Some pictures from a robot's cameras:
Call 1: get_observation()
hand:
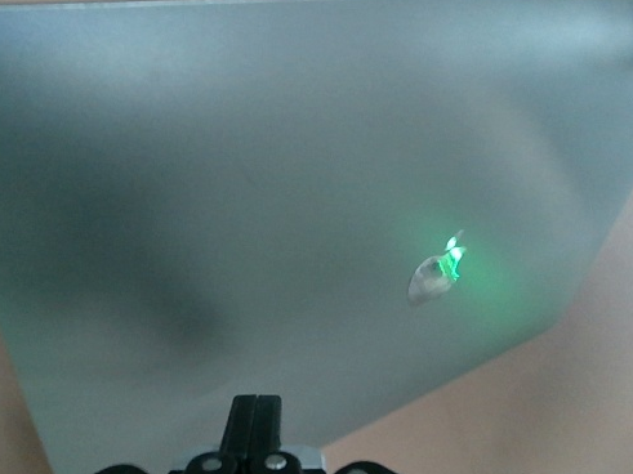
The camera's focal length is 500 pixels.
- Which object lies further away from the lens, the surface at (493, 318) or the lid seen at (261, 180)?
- The surface at (493, 318)
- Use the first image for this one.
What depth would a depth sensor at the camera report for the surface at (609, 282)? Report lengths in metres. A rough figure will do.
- 0.42 metres
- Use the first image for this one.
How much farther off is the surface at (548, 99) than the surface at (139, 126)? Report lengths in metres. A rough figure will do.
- 0.08 metres
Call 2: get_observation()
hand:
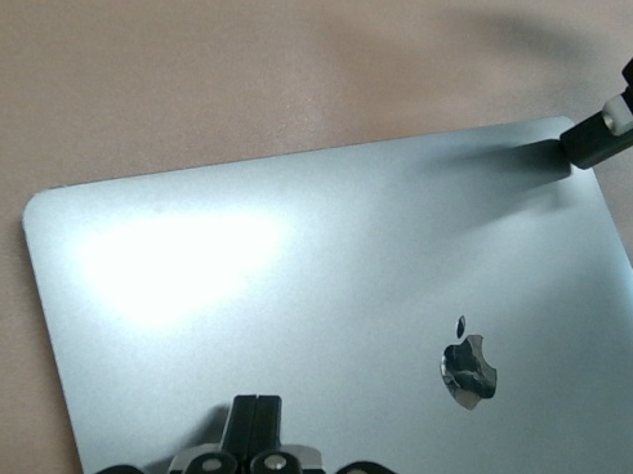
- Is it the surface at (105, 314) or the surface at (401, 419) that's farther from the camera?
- The surface at (401, 419)
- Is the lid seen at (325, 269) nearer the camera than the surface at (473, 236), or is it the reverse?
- The lid seen at (325, 269)
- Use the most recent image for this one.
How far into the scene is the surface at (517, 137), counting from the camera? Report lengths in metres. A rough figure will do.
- 0.27 metres
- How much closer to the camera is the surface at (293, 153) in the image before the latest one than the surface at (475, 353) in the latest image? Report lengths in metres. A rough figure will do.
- 0.07 metres
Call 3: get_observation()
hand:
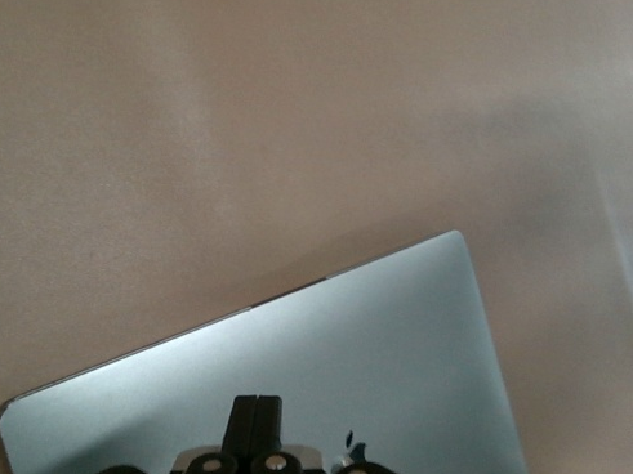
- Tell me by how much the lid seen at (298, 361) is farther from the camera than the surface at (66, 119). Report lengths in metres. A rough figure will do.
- 0.04 metres
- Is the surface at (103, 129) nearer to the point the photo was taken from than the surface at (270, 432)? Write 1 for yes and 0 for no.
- 0
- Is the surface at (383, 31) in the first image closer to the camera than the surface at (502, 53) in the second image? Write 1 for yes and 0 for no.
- 1
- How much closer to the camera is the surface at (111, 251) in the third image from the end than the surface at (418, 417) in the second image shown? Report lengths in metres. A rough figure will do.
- 0.07 metres
